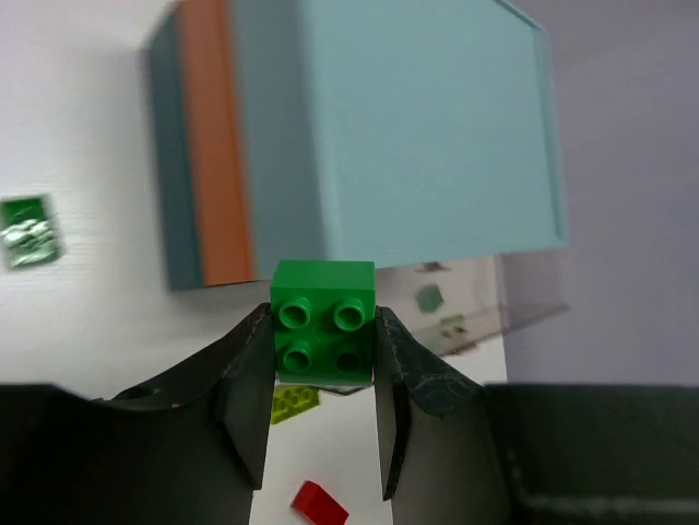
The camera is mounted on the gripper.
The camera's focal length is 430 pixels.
point [296, 477] depth beyond point [314, 89] = 24.3 centimeters
depth of point [129, 251] = 37.9 centimeters
depth reading for point [317, 219] = 22.5 centimeters
dist point [296, 477] to point [508, 433] = 49.1 centimeters
point [314, 89] → point [317, 219] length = 7.0 centimeters
camera range to point [508, 433] = 3.7 centimeters
point [49, 83] observed depth = 35.0 centimeters
